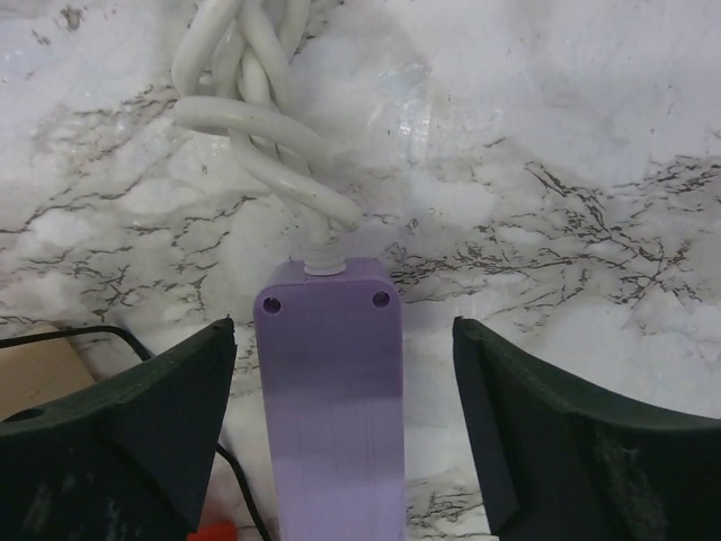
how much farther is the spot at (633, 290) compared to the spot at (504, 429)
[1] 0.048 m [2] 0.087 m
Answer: [2]
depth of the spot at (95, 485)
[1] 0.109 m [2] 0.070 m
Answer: [2]
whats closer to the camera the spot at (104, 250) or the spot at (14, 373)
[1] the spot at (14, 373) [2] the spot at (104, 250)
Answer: [1]
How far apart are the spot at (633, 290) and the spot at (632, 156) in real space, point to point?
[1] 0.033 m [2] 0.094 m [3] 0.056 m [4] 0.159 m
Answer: [3]
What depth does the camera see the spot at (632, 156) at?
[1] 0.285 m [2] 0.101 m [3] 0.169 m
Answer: [3]
